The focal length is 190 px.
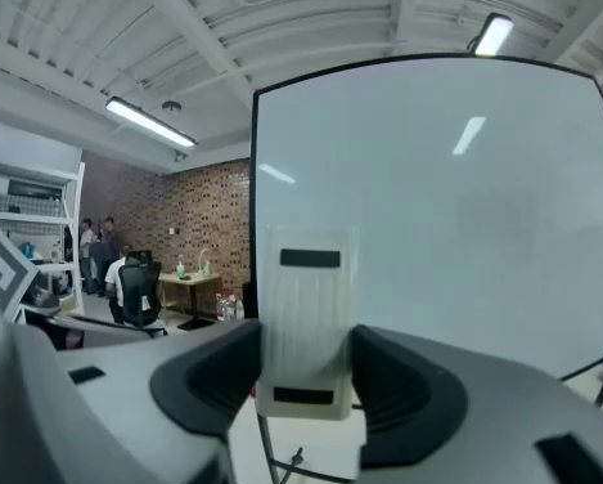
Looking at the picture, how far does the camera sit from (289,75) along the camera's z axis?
1628 mm

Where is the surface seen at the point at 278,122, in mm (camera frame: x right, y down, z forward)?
(-66, -324, 471)

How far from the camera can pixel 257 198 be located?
0.49m

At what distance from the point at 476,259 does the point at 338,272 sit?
0.42 meters

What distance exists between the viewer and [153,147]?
8.437ft

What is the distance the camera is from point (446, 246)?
0.35m

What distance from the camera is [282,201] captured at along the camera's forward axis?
46.7 centimetres

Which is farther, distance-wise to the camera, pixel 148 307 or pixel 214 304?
pixel 214 304

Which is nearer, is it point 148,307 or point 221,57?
point 221,57

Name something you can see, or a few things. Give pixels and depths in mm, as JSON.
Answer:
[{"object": "eraser", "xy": [307, 291], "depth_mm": 100}]

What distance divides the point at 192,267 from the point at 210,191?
1.28m

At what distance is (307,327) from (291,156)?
0.45 m

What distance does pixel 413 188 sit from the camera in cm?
37.1

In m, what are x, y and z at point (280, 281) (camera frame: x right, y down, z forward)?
(-0.011, 0.021, 0.102)

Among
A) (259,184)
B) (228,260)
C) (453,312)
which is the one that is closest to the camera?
(453,312)

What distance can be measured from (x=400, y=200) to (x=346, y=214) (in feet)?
0.40

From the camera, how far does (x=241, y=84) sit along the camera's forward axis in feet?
5.15

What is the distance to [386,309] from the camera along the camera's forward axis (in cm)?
39.3
